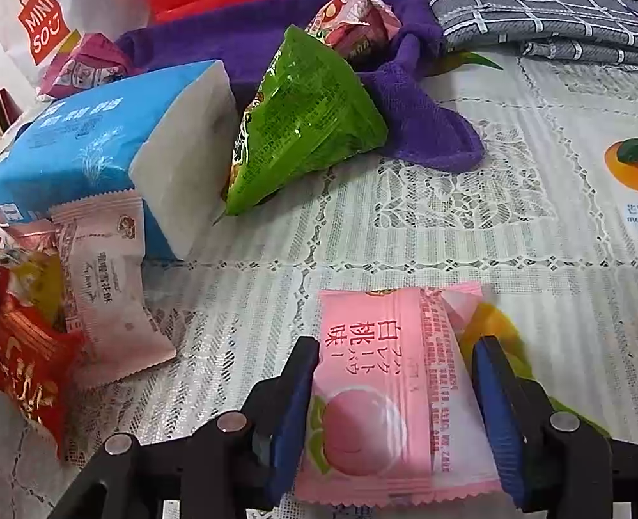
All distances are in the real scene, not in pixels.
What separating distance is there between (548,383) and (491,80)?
19.8 cm

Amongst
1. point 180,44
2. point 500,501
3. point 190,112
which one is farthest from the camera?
point 180,44

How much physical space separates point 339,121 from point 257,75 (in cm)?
15.3

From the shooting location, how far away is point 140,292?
14.8 cm

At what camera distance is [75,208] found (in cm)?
15.0

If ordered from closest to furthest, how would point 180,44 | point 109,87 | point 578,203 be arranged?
point 578,203 < point 109,87 < point 180,44

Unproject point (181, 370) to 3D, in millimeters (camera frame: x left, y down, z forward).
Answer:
(53, 41, 139)

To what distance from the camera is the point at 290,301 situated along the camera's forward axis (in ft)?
0.487

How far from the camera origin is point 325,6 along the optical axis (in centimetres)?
24.1

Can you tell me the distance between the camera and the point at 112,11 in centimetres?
36.1

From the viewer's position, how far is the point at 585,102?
0.628ft

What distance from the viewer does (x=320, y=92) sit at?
15.4 cm

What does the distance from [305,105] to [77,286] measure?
12.0cm

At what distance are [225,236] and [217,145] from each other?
0.160 feet

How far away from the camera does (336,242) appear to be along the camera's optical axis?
161 mm

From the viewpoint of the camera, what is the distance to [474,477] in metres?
0.080

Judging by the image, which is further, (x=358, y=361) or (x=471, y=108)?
(x=471, y=108)

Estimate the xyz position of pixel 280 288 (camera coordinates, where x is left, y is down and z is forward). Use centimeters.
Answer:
(1.5, 1.1, 15.3)

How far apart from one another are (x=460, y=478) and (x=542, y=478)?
0.089 feet

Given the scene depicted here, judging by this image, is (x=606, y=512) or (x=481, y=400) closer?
(x=606, y=512)

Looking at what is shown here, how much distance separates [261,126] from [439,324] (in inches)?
4.18

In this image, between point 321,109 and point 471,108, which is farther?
point 471,108

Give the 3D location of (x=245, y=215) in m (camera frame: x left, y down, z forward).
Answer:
(0.035, -0.020, 0.183)
